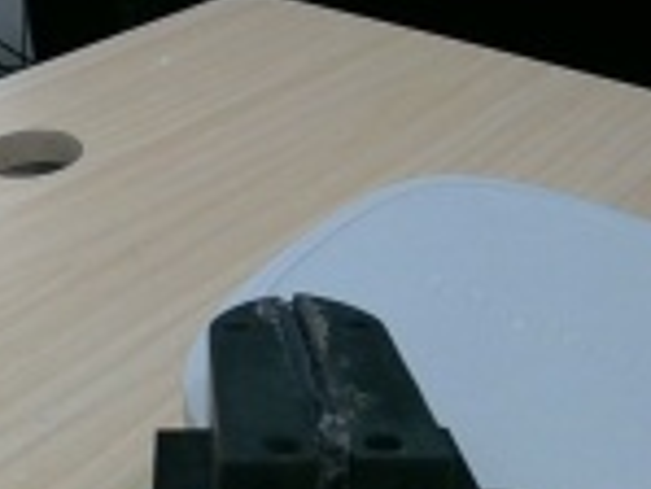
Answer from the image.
Depth to the lid located at column 561, row 338, please. Use cm.
=> Estimated at 12.6 cm.
Estimate the true distance between the lid located at column 561, row 338 and point column 430, row 364. Use cm.
=> 1.8 cm
For point column 530, row 408 and point column 155, row 382, which is farther from the camera?
=> Point column 155, row 382 is deeper.
What's the depth to point column 500, row 133 (cm)?
=> Point column 500, row 133 sits about 47.1 cm away.
Point column 50, row 15 and point column 613, row 237: which one is nearer to the camera?
=> Point column 613, row 237, by the look of it.
